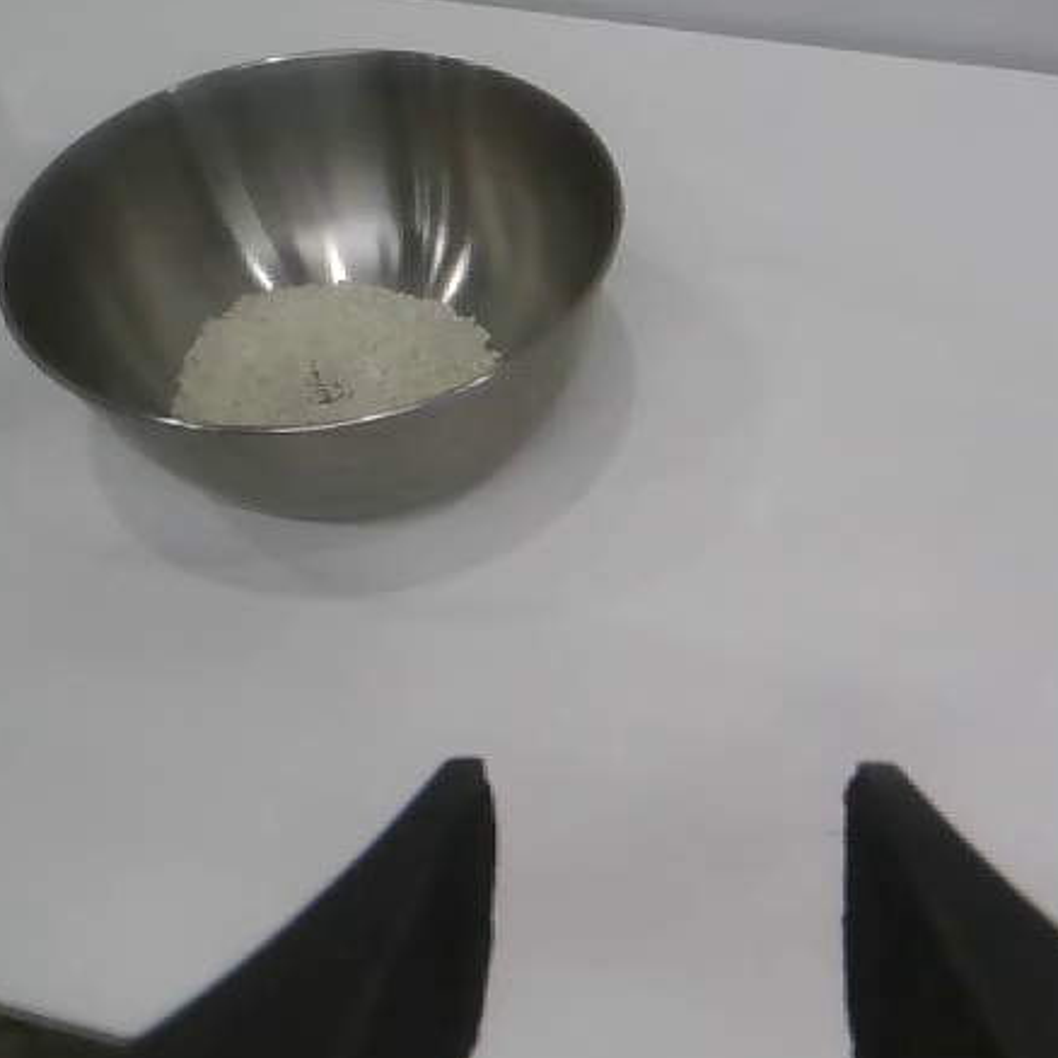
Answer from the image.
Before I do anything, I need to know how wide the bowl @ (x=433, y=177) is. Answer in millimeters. 159
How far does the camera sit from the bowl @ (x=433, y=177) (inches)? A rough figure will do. 16
